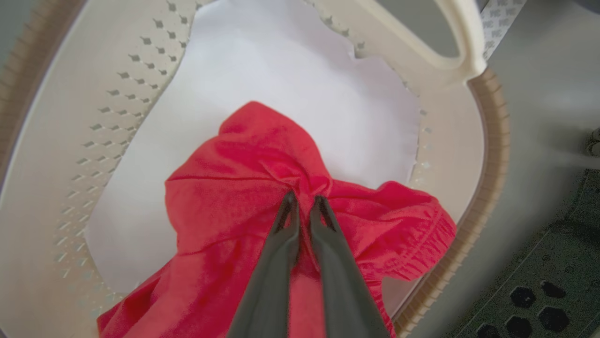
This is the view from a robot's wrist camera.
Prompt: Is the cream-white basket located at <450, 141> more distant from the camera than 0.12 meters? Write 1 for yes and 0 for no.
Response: 1

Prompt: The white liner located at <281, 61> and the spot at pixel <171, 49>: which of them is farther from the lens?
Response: white liner located at <281, 61>

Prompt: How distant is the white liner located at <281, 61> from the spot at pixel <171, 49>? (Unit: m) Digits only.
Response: 0.079

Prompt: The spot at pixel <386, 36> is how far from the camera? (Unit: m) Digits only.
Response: 0.127

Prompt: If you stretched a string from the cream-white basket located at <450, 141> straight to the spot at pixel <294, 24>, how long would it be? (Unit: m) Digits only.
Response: 0.138

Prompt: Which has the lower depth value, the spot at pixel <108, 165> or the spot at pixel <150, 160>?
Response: spot at pixel <108, 165>

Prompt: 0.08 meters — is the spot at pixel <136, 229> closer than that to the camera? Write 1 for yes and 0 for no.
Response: 0

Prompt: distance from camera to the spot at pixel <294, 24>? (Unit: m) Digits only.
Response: 0.156

